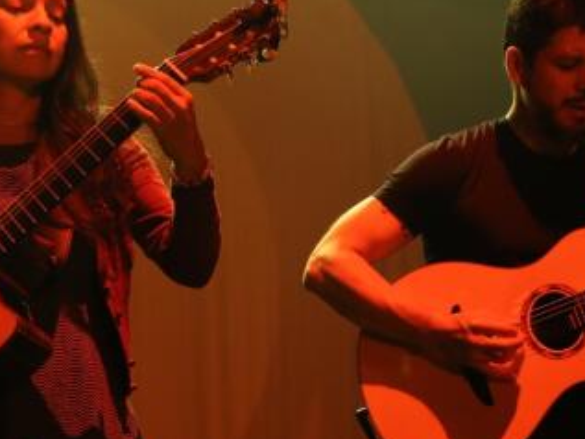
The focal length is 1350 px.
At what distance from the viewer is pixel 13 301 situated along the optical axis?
96.4 inches

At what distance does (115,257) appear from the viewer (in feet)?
8.49

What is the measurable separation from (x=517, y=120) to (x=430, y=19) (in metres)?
4.63

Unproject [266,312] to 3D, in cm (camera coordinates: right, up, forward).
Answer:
(-14, -50, 717)

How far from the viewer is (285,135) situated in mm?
7415

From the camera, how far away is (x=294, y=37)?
753cm

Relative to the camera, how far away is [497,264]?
300 cm

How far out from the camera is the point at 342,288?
2.94 meters

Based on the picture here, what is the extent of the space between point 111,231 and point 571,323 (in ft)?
3.31

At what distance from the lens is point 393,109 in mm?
7657

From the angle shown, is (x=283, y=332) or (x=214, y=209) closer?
(x=214, y=209)

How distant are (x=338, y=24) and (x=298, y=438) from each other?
7.60ft

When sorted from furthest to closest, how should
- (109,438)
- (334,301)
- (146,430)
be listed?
(146,430) → (334,301) → (109,438)

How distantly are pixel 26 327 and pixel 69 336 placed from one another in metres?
0.10

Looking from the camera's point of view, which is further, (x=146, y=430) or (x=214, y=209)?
(x=146, y=430)

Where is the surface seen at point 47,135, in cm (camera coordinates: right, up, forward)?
(-48, 16, 269)

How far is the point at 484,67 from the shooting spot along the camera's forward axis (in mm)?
7705

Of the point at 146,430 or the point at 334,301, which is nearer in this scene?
the point at 334,301

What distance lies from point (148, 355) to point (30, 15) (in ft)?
14.4

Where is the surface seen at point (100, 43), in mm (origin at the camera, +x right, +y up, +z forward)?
(-996, 912, 7093)

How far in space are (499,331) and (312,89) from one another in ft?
15.7

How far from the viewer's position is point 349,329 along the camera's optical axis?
24.1 feet

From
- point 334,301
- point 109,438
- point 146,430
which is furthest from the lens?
point 146,430
